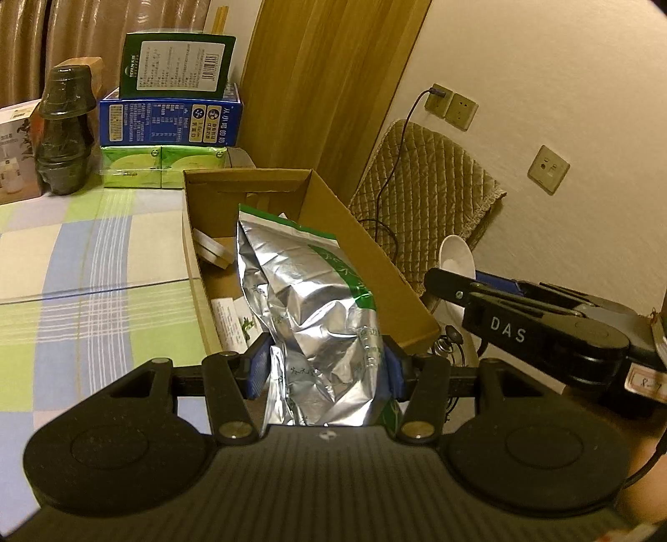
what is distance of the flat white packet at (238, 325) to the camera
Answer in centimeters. About 30.8 centimeters.
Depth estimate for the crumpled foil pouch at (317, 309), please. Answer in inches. It's about 5.6 inches away.
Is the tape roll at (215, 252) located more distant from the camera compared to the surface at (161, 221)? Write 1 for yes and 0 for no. 0
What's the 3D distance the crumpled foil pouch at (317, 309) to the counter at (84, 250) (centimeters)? Looks like 45.8 centimeters.
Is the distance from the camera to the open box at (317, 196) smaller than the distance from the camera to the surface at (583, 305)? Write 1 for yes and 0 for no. 0
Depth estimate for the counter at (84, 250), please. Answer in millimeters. Looks like 385 millimeters.
